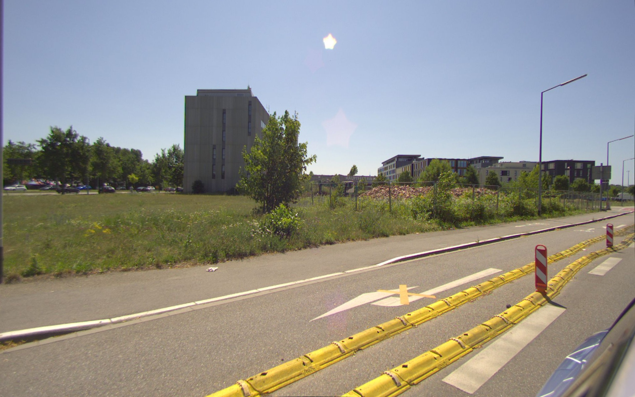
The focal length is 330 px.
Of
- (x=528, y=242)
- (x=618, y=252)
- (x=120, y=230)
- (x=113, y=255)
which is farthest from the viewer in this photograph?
(x=528, y=242)

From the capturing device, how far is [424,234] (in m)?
11.7

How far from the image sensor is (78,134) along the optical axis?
5242 cm

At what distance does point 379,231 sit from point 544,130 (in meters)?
18.2

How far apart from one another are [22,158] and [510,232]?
291ft

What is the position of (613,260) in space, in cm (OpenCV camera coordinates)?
(720, 151, 786)

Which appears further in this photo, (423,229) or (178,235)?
(423,229)

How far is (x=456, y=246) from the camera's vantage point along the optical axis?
30.6 ft

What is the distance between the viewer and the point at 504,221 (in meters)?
17.5

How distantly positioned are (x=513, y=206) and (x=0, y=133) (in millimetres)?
22998

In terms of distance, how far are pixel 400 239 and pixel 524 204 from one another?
50.6ft

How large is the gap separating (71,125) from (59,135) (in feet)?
7.36

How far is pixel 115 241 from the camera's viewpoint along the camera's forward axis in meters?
7.13

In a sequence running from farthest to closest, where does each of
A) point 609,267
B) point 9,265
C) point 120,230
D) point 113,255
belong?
point 120,230 → point 609,267 → point 113,255 → point 9,265

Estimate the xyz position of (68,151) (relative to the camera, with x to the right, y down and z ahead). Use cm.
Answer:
(-3820, -645, 5125)

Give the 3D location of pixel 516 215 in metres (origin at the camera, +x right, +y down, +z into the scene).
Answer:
(12.15, 1.17, 19.60)

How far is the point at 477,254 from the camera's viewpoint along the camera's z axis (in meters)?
8.40

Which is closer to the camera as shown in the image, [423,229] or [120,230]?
[120,230]

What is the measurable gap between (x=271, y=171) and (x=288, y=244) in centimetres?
844

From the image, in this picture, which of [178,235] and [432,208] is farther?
[432,208]

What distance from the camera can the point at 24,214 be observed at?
53.9 feet

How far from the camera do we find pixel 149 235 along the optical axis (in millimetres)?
9238

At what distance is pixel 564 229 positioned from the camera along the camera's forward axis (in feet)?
50.9
